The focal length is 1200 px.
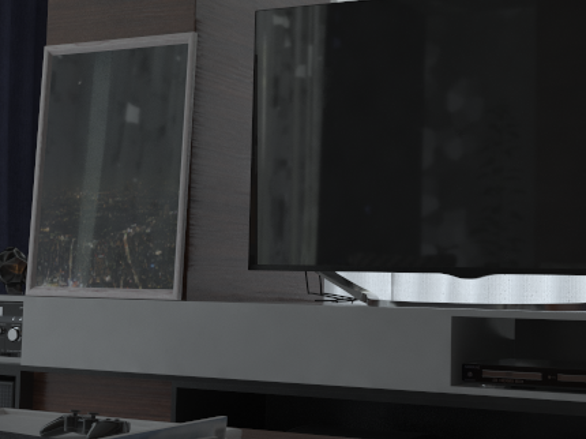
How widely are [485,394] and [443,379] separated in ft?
0.34

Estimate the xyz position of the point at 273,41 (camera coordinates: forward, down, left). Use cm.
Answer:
(322, -48, 5)

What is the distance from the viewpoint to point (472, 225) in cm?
292

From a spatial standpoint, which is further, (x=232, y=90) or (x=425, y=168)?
(x=232, y=90)

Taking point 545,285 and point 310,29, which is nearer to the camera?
point 310,29

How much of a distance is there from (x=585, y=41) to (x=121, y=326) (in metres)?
1.37

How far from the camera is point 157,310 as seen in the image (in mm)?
3091

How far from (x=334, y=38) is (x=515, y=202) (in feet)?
2.15

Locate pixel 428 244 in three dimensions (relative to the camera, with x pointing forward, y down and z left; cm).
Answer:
(297, 6, -33)

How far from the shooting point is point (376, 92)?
307 centimetres

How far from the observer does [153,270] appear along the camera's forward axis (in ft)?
10.3

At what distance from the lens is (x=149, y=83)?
320cm

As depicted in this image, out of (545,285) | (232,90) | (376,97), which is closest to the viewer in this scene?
(376,97)

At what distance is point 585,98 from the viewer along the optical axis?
2810 mm

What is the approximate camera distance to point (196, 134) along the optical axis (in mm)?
3166

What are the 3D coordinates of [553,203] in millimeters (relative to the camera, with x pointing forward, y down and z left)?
(2829, -37, -613)

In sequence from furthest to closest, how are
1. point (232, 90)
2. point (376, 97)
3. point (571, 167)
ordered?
point (232, 90) > point (376, 97) > point (571, 167)

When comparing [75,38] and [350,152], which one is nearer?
[350,152]

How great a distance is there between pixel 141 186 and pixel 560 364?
1172mm

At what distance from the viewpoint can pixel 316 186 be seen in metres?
3.13

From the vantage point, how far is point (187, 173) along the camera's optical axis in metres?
3.11

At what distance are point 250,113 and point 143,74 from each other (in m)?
0.35

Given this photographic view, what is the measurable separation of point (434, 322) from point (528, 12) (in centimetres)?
79
